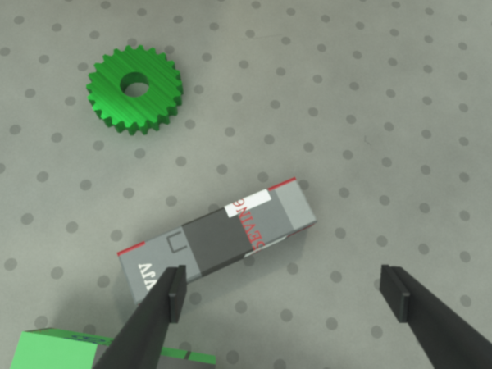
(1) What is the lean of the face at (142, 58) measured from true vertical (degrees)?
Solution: 90 deg.
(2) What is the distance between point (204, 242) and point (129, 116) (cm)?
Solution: 6 centimeters.
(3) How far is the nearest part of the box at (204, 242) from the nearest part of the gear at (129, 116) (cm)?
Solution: 4 centimeters.
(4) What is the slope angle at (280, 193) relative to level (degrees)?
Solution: 0 deg.
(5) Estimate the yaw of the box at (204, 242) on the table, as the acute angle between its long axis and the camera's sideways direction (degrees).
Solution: 25 deg.
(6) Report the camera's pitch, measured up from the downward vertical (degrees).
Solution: 17 deg.
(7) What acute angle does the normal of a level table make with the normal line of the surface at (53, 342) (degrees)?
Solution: 1 deg.
